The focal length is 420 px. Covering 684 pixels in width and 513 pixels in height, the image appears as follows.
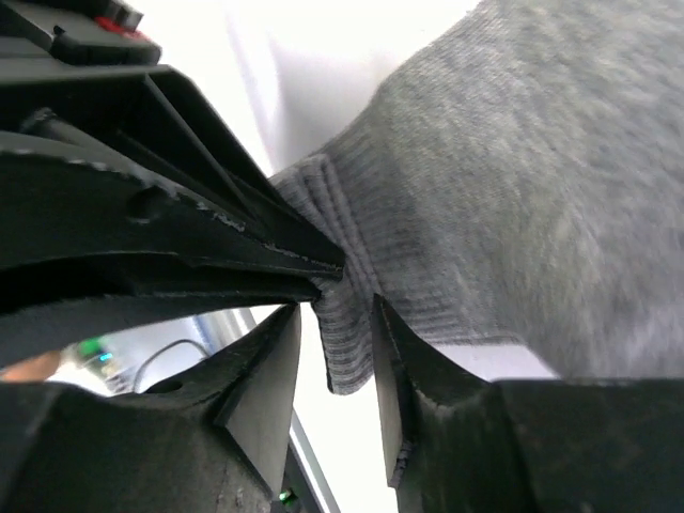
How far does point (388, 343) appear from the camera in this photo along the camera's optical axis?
0.104 metres

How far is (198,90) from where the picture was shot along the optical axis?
12.3 cm

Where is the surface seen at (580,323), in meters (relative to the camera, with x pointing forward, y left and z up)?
(0.111, -0.061, -0.018)

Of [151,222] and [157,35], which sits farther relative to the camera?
[157,35]

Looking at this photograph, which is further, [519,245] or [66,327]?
[519,245]

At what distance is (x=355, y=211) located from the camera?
0.482ft

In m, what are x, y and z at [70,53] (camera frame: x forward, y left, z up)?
(0.080, 0.054, 0.039)

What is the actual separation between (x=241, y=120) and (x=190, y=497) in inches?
5.88

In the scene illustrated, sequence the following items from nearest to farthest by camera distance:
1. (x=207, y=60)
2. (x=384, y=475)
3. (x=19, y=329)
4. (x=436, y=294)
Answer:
1. (x=19, y=329)
2. (x=436, y=294)
3. (x=207, y=60)
4. (x=384, y=475)

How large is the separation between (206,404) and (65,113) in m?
0.061

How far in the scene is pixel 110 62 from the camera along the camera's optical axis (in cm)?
9.4

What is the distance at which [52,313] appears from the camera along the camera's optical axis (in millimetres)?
78

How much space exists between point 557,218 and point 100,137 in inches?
4.42

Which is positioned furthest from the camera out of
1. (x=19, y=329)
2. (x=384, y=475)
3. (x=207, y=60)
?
(x=384, y=475)

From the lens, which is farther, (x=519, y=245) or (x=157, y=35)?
(x=157, y=35)

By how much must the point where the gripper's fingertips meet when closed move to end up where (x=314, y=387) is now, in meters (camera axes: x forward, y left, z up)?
(0.086, 0.015, -0.056)

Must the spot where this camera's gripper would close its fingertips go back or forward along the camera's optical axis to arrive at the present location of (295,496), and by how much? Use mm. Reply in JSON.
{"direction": "forward", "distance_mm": 150}

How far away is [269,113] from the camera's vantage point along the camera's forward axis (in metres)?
0.162

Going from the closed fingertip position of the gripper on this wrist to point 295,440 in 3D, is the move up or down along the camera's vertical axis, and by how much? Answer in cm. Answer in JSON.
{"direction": "down", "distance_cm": 10.7}

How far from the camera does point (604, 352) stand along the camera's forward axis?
0.111 metres

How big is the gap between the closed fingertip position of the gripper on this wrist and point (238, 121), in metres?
0.091

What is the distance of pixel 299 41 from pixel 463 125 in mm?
64

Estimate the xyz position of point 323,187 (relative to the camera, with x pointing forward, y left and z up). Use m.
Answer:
(0.144, 0.009, 0.023)

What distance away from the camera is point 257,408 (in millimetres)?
90

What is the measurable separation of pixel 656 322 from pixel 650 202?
3.0 cm

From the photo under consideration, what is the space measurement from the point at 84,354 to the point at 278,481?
0.784 metres

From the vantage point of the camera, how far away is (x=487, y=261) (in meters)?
0.124
